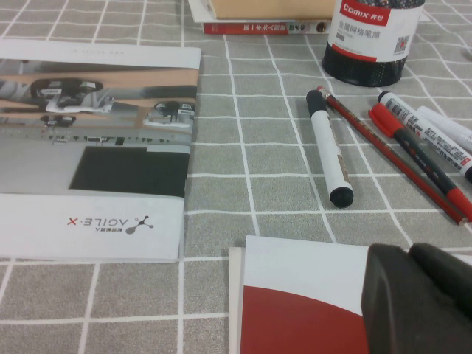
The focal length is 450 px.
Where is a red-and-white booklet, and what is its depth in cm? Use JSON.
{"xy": [296, 310], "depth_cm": 24.2}
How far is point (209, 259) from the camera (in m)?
0.270
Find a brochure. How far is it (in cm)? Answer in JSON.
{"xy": [96, 147], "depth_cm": 34.4}
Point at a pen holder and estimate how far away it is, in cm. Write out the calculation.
Position in the image: (372, 40)
Endpoints: (330, 29), (409, 47)
Apparent span = √((409 − 330)² + (47 − 29)²) = 81 px
Physical span ≈ 7.8 cm
Distance = focal length × physical span ÷ apparent span = 450 × 7.8 ÷ 81 = 43.3 cm
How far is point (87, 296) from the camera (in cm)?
24.7
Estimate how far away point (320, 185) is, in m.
0.329
